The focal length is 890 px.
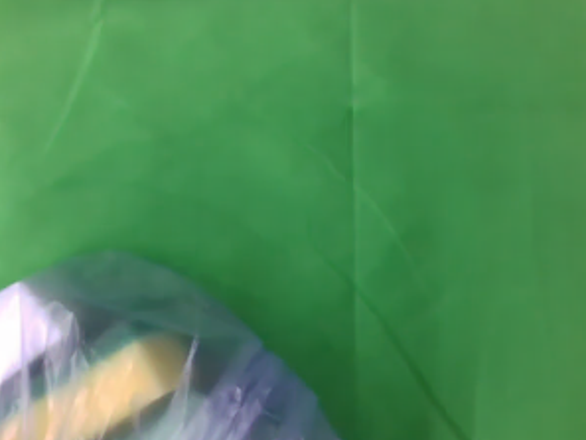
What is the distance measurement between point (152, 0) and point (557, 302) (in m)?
0.240

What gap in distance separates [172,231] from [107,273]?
0.142ft

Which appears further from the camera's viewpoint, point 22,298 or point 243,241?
point 243,241

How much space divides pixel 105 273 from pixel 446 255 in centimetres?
16.1

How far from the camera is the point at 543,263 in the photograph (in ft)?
1.421

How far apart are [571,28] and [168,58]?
0.193m

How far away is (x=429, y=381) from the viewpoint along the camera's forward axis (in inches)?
16.87

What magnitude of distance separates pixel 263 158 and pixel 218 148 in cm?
2.2

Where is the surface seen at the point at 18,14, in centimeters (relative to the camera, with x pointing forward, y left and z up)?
(41.6, 12.9, 9.7)

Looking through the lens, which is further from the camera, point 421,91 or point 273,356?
point 421,91

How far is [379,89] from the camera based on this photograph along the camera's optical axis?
42.8 centimetres

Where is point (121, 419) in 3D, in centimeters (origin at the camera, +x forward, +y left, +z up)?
(33.3, 6.5, -7.5)

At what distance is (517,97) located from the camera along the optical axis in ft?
1.420

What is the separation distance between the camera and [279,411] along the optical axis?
348 mm

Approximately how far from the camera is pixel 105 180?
419 mm

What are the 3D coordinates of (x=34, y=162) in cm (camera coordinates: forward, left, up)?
(41.7, 12.2, 2.7)

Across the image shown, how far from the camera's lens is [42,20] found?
0.417 m

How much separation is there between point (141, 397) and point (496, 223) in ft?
0.633

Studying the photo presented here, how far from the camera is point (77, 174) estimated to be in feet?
1.372

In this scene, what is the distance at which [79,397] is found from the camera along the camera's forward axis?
0.335 metres

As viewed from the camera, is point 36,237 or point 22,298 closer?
point 22,298
